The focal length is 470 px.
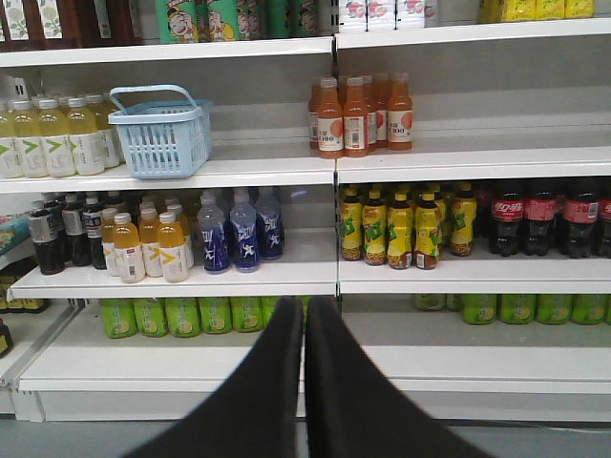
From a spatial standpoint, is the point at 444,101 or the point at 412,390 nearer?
the point at 412,390

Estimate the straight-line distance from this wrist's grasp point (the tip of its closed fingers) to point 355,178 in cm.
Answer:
100.2

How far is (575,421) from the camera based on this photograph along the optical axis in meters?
1.237

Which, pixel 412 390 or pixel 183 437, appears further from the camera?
pixel 412 390

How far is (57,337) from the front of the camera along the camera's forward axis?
148.0 centimetres

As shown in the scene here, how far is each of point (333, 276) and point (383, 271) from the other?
0.132m

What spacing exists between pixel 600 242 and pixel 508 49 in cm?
57.8

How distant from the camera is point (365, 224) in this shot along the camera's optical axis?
125.3 centimetres

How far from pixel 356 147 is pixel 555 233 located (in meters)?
0.600

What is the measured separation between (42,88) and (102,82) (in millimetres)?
187

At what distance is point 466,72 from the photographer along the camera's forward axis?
1342 millimetres

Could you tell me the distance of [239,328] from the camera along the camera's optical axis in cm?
145.1

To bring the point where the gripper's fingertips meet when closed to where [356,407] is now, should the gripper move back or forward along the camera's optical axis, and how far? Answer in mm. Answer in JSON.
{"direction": "back", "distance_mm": 50}

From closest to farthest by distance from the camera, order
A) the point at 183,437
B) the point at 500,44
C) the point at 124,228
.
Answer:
the point at 183,437, the point at 124,228, the point at 500,44

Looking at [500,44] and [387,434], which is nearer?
[387,434]

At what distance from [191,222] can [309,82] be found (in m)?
0.532

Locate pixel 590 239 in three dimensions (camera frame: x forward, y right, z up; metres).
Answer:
(1.246, 0.751, -0.064)

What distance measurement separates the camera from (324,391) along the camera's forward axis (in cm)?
7.9

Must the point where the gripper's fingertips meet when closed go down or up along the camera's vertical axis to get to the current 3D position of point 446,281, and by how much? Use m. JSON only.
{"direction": "down", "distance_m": 0.136}

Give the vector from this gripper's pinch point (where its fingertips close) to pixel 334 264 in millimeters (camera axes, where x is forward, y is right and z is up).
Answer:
(1183, 86, -109)

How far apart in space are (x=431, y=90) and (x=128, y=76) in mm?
892

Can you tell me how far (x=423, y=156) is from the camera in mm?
1182

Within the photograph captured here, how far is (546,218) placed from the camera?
1.241 meters

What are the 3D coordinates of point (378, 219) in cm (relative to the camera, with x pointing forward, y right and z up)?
(123.2, 19.6, -1.5)

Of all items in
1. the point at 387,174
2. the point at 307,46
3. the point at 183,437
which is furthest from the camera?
the point at 387,174

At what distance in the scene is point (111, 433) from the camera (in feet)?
4.267

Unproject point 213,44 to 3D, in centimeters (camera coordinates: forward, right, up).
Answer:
(101.4, -19.2, 36.3)
